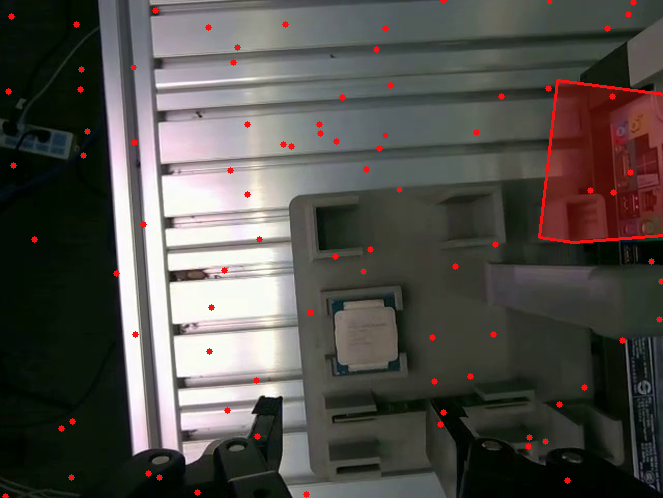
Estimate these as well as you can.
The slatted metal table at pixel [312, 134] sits 0.31 metres from the camera.
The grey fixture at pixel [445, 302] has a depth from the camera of 0.30 metres.
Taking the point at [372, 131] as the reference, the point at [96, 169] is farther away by 0.79 metres.
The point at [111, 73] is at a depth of 0.30 metres.
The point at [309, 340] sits 0.30 metres from the camera.
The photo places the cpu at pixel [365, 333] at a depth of 0.29 metres.
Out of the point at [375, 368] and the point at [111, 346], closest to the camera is the point at [375, 368].
